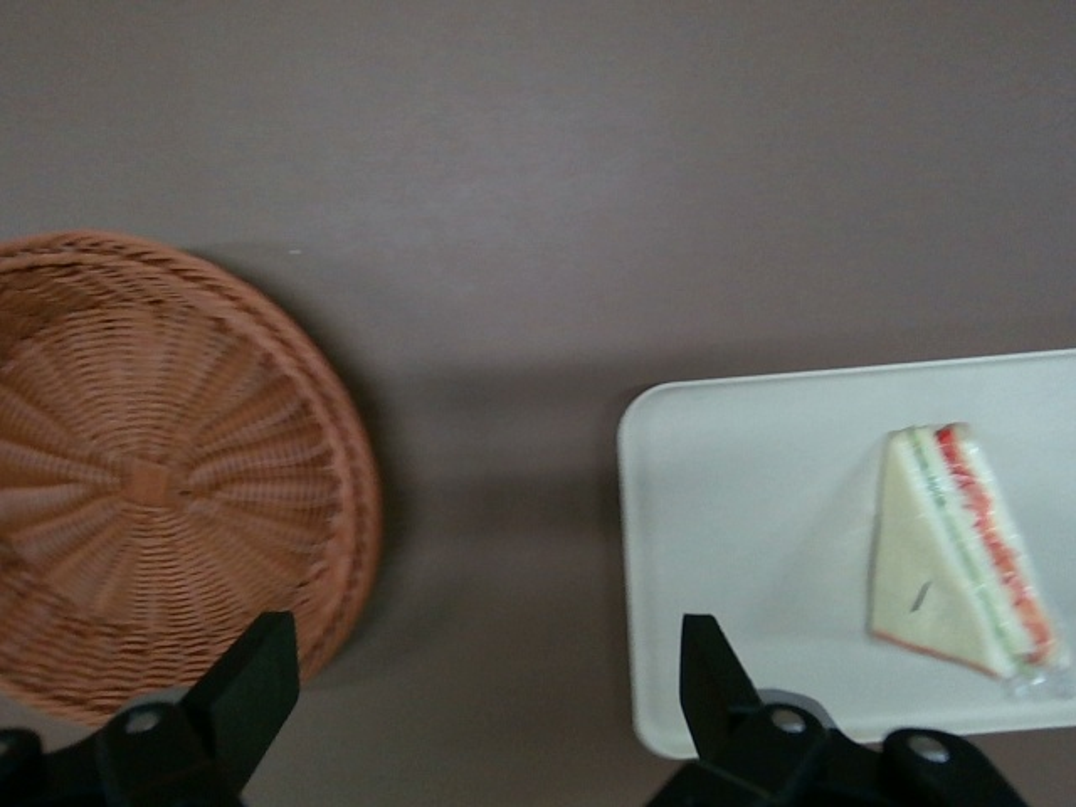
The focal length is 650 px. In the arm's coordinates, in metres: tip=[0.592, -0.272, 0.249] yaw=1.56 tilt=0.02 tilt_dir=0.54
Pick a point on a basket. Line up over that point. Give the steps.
Basket: at (189, 471)
Going straight down, the gripper lands at: (517, 425)
Error right in the picture ≈ -0.200 m
Error up in the picture ≈ -0.023 m
Picture right, in the arm's axes = (cos(yaw), sin(yaw)) = (cos(1.56), sin(1.56)) = (0.011, 1.000)
Picture up, in the arm's axes = (-sin(yaw), cos(yaw)) = (-1.000, 0.011)
Move = error right * picture right + error up * picture up = -0.200 * (0.011, 1.000) + (-0.023) * (-1.000, 0.011) = (0.021, -0.200) m
New position = tip + move = (0.592, -0.272) + (0.021, -0.200) = (0.613, -0.472) m
Distance to move = sqrt(0.021^2 + (-0.200)^2) = 0.201 m
Already lined up (within 0.02 m)? 0.201 >= 0.02, so no
